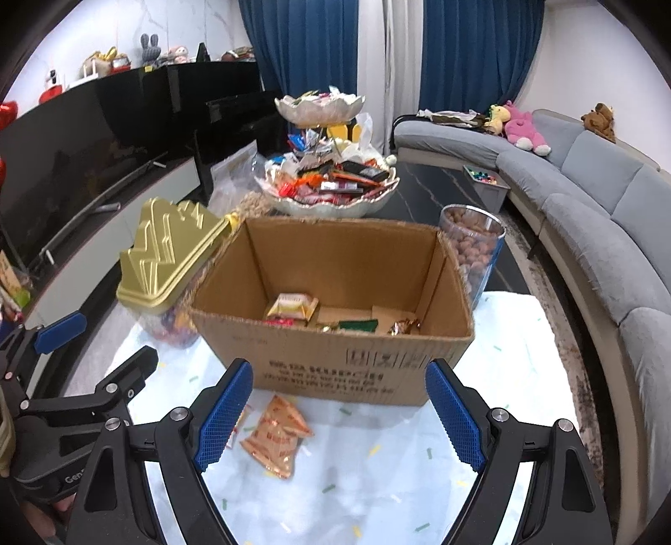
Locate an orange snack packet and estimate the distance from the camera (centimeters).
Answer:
[275, 436], 21.9 centimeters

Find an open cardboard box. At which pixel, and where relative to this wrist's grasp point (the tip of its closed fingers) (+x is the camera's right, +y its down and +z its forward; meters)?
[336, 369], offset (-0.004, 0.033, 0.086)

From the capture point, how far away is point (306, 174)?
542 millimetres

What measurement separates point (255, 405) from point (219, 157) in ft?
6.312

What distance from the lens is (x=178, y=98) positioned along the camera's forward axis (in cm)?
111.1

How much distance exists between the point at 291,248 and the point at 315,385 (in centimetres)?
16.3

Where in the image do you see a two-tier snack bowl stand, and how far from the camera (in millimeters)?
[327, 189], 435 millimeters

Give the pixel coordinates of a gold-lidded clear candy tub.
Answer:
[168, 260]

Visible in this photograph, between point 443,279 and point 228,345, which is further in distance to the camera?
point 443,279

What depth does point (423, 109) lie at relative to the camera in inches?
76.35

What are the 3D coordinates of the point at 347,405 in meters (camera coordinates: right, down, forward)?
(0.010, 0.136, 0.281)

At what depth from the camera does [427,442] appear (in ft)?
0.790

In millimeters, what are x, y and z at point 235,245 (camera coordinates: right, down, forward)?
(-117, -49, 271)

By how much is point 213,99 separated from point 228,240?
6.836ft

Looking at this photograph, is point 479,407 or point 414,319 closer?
point 479,407

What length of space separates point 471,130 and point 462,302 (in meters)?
2.069

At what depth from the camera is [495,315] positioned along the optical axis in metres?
0.361

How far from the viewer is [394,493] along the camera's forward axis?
0.202m

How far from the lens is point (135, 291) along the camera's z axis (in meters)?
0.271

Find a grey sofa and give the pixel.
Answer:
(608, 218)

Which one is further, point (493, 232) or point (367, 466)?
point (493, 232)

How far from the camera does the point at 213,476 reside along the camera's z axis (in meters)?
0.208
